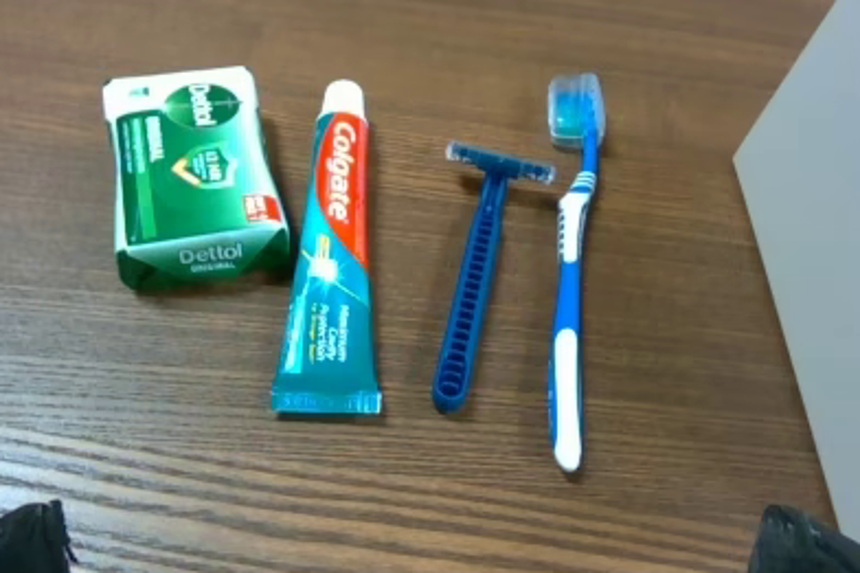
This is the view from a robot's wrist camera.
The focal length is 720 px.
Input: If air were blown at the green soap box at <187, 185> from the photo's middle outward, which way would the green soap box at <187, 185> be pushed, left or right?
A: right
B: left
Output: B
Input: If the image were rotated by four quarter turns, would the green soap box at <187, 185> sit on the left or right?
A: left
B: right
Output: A
